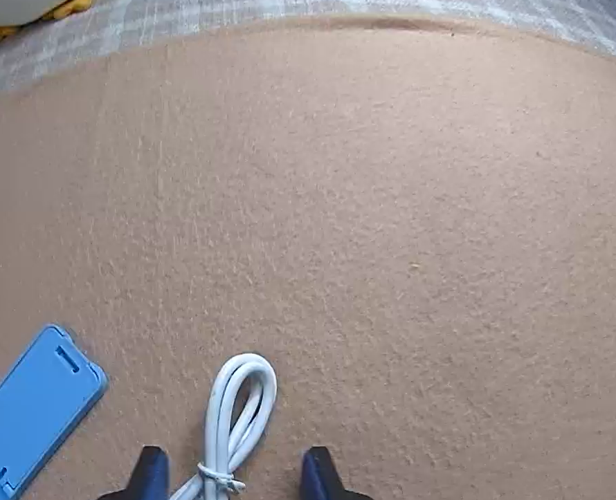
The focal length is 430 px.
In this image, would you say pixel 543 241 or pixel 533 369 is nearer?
pixel 533 369

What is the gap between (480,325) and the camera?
142 millimetres

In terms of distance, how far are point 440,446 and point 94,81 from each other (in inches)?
9.36

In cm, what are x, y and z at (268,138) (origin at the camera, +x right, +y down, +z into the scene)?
(-1.5, -4.8, 17.7)

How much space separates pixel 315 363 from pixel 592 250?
131 mm

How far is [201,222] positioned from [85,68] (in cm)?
14.0

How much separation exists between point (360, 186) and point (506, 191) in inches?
2.48

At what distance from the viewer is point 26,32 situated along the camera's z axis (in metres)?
0.25

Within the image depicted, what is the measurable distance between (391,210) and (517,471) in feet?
0.34

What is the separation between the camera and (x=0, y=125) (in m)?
0.20

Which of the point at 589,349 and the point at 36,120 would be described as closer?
the point at 589,349

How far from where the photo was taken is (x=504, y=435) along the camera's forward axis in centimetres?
12.6

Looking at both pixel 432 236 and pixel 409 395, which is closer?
pixel 409 395

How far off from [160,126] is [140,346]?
0.336 feet

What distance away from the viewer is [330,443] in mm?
125

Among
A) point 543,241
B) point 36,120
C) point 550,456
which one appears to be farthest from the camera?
point 36,120

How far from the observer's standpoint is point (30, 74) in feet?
0.72

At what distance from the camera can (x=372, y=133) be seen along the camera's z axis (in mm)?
178

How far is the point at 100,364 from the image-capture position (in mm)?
136

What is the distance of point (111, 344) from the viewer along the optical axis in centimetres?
13.9

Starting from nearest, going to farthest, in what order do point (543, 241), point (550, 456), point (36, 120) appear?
point (550, 456)
point (543, 241)
point (36, 120)

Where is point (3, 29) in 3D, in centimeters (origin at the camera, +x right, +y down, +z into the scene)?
(-22.0, -19.5, 24.3)

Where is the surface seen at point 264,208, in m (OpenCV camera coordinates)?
(-0.016, -0.016, 0.162)
